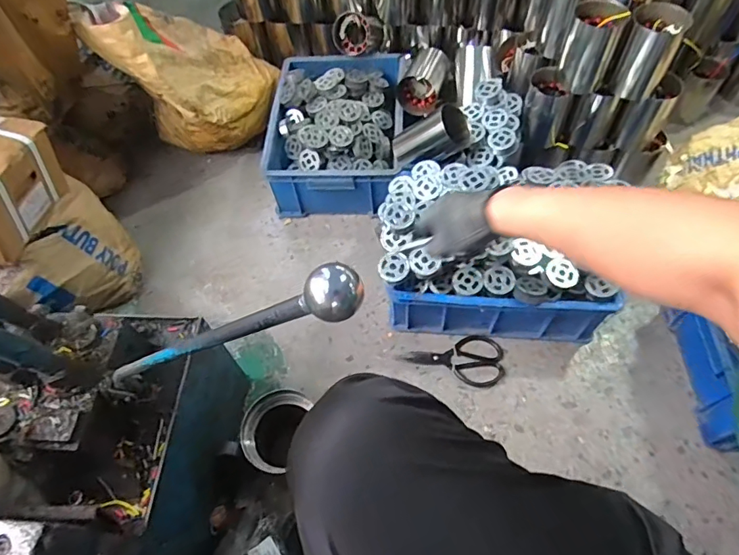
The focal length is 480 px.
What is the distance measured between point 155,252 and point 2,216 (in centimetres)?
36.1

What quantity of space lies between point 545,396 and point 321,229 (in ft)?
1.955

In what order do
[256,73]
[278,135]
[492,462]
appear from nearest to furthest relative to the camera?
[492,462] < [278,135] < [256,73]

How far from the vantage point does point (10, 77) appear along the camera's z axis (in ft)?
2.982

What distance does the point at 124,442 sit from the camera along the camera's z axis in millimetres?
623

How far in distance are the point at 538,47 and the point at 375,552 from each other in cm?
101.2

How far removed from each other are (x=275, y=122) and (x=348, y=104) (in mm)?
178

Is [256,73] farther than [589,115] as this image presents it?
Yes

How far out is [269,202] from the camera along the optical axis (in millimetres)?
1182

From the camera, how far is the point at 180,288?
1.078 meters

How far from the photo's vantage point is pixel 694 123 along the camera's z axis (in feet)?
4.221

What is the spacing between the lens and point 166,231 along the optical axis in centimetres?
116.8

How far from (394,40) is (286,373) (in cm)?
95.1

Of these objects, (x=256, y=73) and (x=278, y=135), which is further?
(x=256, y=73)

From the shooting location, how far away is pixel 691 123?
128.9cm

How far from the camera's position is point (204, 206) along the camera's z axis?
1205 millimetres

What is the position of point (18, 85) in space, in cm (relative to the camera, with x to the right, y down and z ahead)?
(-67.3, -36.7, 92.5)

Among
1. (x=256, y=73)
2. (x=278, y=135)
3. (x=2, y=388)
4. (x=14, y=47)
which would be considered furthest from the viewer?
(x=256, y=73)

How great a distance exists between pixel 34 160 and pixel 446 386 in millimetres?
848

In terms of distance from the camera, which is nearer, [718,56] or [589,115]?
[589,115]

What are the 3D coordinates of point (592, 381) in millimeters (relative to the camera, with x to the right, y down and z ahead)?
(418, 195, 906)

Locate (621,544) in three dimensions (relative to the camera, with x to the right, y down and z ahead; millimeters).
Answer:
(203, 215, 390)

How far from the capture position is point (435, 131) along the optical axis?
0.919m
